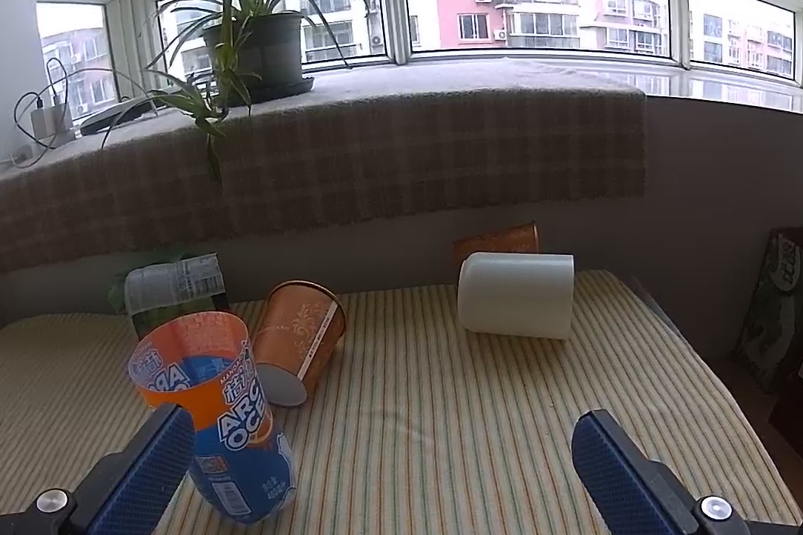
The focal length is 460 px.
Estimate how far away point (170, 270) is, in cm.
40.0
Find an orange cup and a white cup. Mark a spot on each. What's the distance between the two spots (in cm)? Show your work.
Orange cup: at (299, 344), depth ~ 33.7 cm
White cup: at (518, 294), depth ~ 36.2 cm
Difference across the image ~ 17.7 cm
Depth difference = 36.2 - 33.7 = 2.5 cm
Straight-line distance = sqrt(difference across the image**2 + depth difference**2) = sqrt(17.7**2 + 2.5**2) = 17.9 cm
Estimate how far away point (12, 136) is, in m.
0.58
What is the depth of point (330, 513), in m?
0.26
